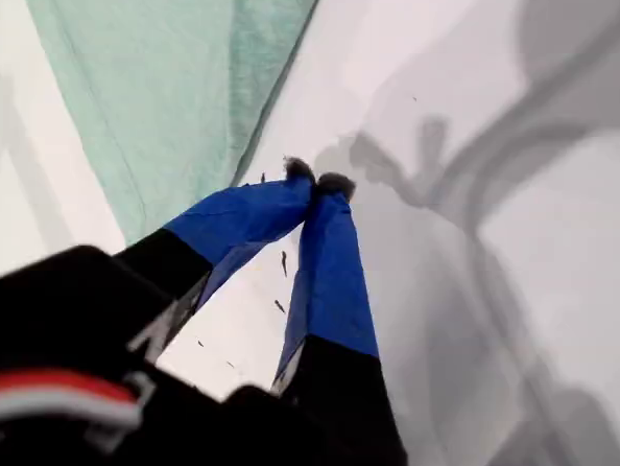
### Please tell me the depth of the point at (523, 418) as seen from the camera. Tell me briefly.
Around 6.7 inches.

### closest to cam between the point at (476, 354) and the point at (32, 66)? Tell me briefly.
The closer one is the point at (476, 354).

### Is the point at (395, 316) or the point at (595, 305) the nearer one? Tell me briefly.
It looks like the point at (595, 305) is nearer.

